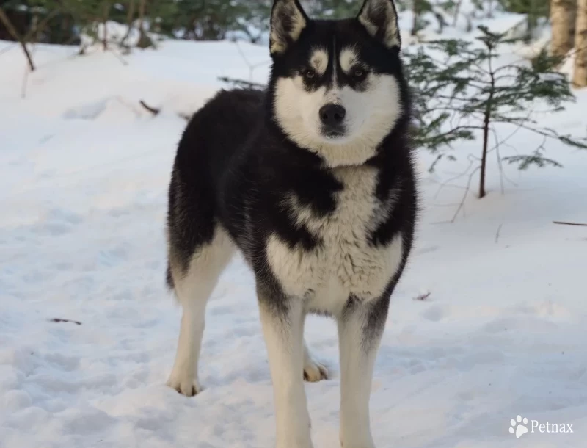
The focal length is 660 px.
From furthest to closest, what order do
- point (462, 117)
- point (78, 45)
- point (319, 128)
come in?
point (78, 45) > point (462, 117) > point (319, 128)

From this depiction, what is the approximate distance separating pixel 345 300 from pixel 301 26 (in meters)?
1.12

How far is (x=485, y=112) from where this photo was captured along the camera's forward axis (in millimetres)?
4926

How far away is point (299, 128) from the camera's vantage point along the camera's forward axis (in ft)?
8.48

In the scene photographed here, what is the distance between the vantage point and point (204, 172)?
342cm

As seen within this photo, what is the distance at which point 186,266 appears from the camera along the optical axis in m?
3.45

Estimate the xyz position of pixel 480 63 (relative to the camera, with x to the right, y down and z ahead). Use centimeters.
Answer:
(142, -122, 504)

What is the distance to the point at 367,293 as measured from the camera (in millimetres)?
2613

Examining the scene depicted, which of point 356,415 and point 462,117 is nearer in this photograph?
point 356,415

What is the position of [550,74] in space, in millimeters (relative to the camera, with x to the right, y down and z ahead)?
(1918, -1113, 4953)

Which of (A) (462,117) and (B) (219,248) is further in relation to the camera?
(A) (462,117)

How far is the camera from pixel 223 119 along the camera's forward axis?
348 cm

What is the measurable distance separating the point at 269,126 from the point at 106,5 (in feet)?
25.4

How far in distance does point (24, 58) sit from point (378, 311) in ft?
31.3

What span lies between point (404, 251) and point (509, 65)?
2871 millimetres

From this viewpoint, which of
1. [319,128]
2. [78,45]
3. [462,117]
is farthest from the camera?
[78,45]

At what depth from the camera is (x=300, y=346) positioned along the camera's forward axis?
2.67 m

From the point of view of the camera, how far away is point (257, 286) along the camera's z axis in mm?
2764

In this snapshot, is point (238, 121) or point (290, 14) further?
point (238, 121)

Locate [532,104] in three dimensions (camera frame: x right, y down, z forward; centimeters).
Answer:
(193, -96, 536)

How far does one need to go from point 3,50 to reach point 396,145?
9.73 metres

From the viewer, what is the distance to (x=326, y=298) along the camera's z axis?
2.63 m

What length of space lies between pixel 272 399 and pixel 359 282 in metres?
0.99
